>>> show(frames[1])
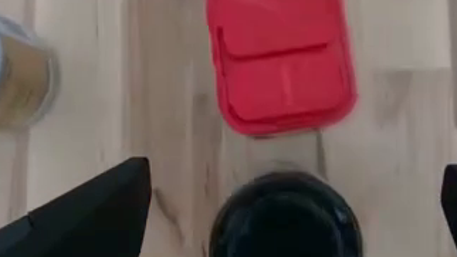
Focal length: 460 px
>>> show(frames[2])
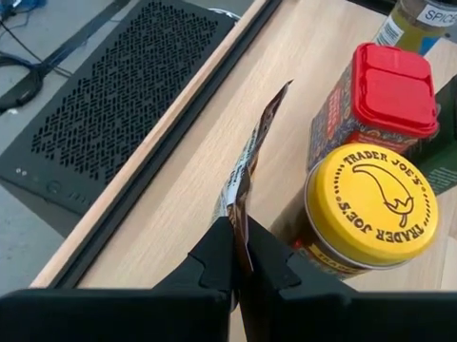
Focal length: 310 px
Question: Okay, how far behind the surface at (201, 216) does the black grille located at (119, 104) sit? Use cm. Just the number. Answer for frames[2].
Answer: 39.0

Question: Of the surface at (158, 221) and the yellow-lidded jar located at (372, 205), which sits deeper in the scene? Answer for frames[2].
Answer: surface at (158, 221)

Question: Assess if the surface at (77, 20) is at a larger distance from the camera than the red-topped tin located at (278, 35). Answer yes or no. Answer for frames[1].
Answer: yes

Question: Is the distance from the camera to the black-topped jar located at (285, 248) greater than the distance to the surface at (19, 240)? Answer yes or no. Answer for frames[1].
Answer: yes

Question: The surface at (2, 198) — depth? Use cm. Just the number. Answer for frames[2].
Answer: 107.3

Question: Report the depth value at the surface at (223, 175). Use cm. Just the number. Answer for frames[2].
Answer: 23.9

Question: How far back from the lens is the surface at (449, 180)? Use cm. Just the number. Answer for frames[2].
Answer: 20.6

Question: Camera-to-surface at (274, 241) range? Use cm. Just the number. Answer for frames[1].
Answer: 13.1

